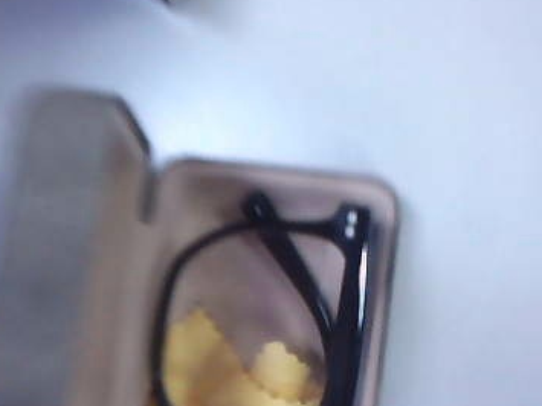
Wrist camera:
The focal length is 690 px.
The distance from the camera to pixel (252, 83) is 7 in.
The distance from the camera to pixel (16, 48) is 8 in.
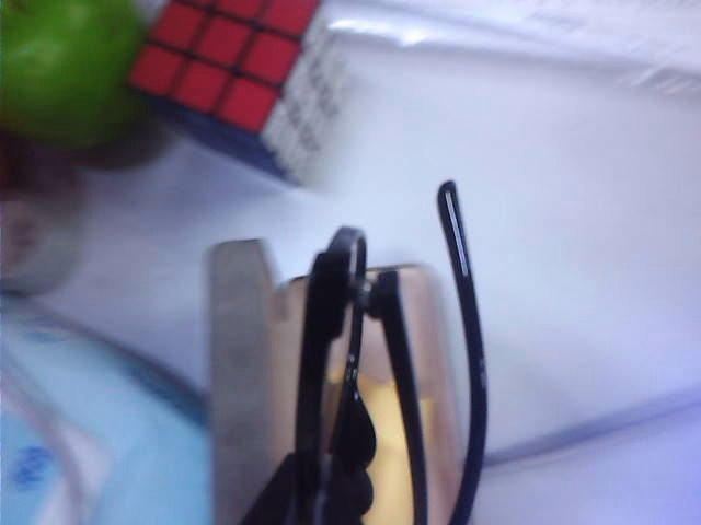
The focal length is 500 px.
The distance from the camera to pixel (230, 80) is 7 in.
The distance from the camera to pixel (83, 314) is 9 in.
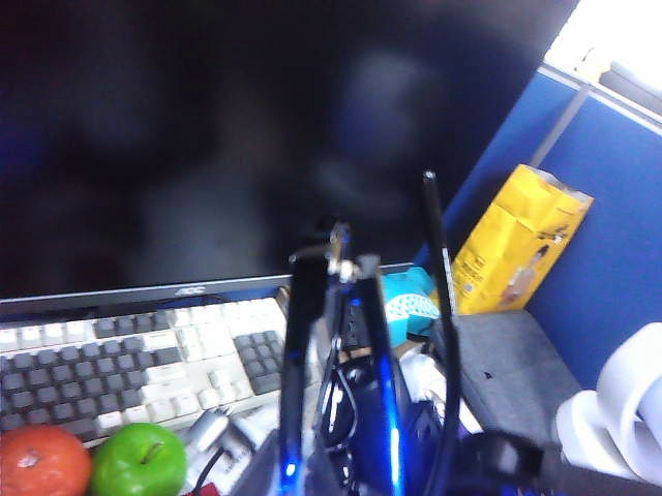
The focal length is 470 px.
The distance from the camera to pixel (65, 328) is 19 in.
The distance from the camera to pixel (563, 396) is 28 in.
